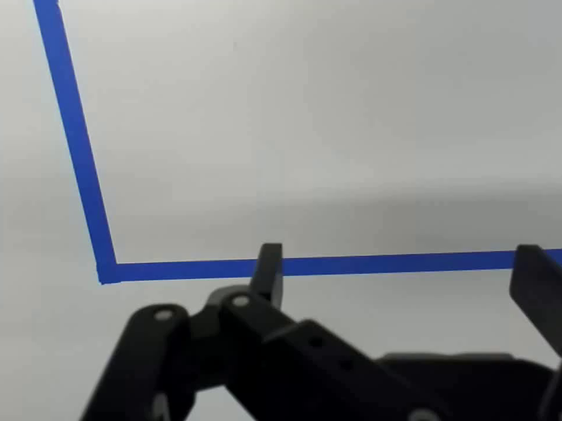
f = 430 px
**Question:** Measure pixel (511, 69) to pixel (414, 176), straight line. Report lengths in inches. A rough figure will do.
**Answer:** 5 inches

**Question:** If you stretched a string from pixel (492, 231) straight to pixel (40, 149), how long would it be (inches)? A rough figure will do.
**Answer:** 19 inches

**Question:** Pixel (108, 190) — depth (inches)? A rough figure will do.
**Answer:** 19 inches

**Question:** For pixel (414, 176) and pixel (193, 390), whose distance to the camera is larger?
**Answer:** pixel (414, 176)

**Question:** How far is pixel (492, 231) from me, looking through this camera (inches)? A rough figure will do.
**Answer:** 18 inches

